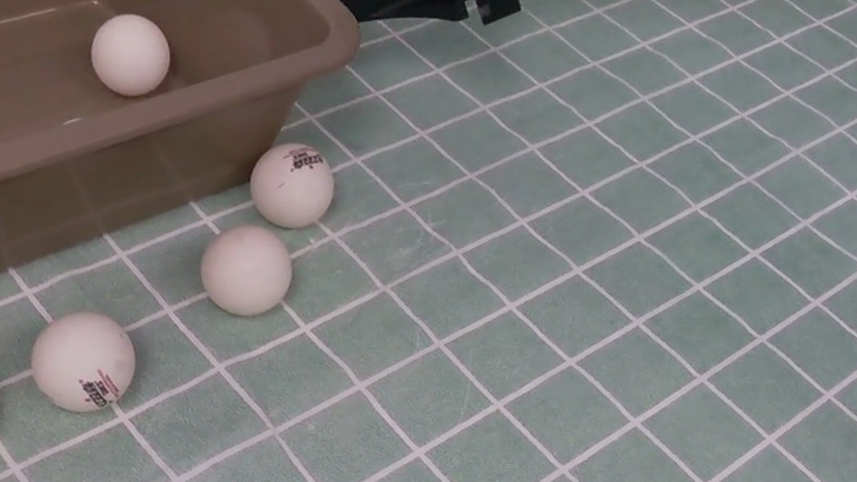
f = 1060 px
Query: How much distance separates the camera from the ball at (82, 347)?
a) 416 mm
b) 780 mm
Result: a)
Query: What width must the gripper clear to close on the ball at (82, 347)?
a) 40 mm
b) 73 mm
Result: a)
